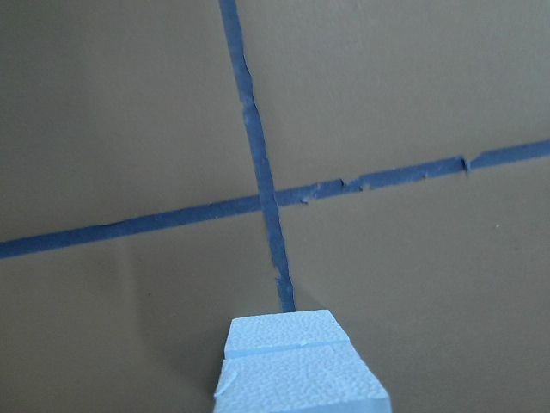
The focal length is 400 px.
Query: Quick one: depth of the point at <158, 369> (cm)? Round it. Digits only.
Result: 24
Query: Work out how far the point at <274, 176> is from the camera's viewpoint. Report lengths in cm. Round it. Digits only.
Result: 24
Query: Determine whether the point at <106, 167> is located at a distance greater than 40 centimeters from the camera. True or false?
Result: false
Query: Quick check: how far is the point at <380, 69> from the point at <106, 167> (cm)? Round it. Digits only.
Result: 18
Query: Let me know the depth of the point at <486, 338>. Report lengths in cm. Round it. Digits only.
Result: 25
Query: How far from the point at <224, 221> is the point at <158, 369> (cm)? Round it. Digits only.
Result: 10
